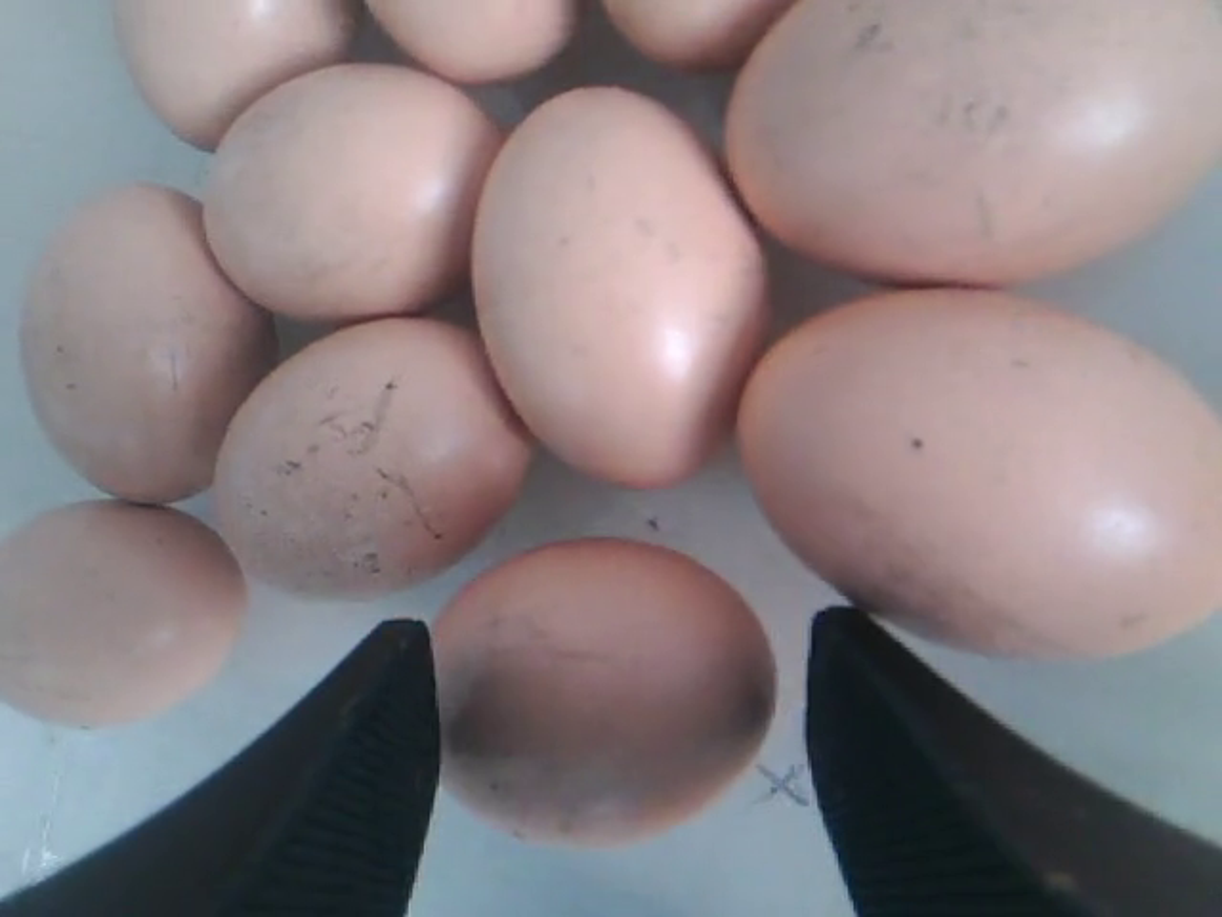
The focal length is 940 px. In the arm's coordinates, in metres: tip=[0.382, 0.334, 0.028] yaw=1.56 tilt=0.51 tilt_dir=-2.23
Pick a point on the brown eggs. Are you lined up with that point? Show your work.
Brown eggs: pixel (600, 698)
Where the gripper would land: (620, 685)
Gap right in the image ≈ 0.001 m
Gap up in the image ≈ 0.001 m
Image right, in the arm's axes = (cos(yaw), sin(yaw)) = (cos(1.56), sin(1.56)) = (0.011, 1.000)
Image up, in the arm's axes = (-sin(yaw), cos(yaw)) = (-1.000, 0.011)
Move = gap right · image right + gap up · image up = 0.001 · (0.011, 1.000) + 0.001 · (-1.000, 0.011) = (-0.001, 0.001) m
Goal = tip + move = (0.382, 0.334) + (-0.001, 0.001) = (0.381, 0.335) m
Length of the move = √((-0.001)² + 0.001²) = 0.001 m
Lined up (within 0.02 m)? 0.001 < 0.02, so yes
